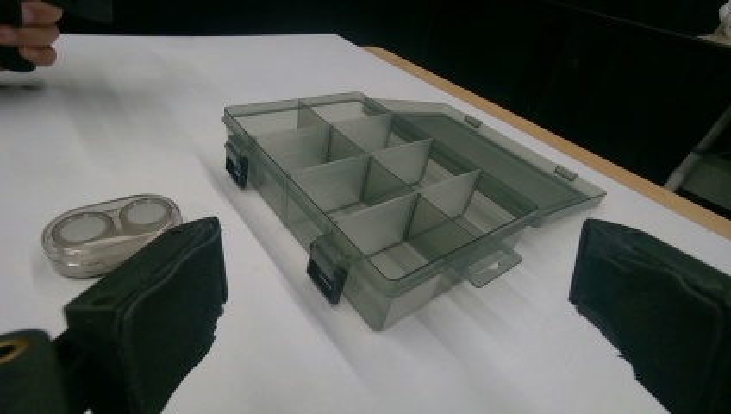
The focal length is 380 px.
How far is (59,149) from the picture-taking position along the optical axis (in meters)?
0.274

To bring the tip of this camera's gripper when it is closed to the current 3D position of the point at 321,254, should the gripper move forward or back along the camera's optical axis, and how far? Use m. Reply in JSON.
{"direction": "forward", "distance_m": 0.082}

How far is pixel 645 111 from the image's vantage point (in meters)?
1.244

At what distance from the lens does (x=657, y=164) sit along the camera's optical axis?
130.4 centimetres

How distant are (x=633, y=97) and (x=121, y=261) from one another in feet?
4.972

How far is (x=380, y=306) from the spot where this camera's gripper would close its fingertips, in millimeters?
81

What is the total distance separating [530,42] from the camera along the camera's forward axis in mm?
1299

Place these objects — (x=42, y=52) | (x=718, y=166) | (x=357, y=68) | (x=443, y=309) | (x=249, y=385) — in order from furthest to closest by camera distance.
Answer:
(x=718, y=166) > (x=357, y=68) > (x=42, y=52) > (x=443, y=309) > (x=249, y=385)

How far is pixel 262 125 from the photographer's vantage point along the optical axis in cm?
30.1

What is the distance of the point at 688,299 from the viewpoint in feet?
0.203

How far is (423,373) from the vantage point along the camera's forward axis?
0.602ft

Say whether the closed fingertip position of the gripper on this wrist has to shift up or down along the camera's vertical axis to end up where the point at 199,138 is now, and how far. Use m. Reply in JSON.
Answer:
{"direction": "up", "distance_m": 0.064}

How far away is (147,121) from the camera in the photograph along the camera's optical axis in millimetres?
326

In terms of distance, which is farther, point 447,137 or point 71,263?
point 447,137

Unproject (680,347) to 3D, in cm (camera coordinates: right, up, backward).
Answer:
(5.4, -2.4, -6.4)

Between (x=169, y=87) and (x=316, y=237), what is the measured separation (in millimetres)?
295

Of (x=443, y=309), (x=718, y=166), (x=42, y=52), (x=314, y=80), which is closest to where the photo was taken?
(x=443, y=309)

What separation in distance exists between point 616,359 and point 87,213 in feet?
1.003

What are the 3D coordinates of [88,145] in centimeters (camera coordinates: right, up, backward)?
(-21.0, 4.6, -28.3)

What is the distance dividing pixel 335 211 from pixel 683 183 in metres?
1.546

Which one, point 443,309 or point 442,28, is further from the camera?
point 442,28

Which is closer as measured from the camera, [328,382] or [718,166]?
[328,382]

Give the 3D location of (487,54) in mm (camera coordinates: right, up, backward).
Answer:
(452, 564, -1382)

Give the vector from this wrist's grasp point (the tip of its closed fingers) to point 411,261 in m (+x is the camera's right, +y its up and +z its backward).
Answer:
(0.021, -0.028, -0.128)

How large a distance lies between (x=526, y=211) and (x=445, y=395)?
128 millimetres

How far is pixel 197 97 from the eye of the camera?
0.379m

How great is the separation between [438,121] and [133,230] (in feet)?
1.012
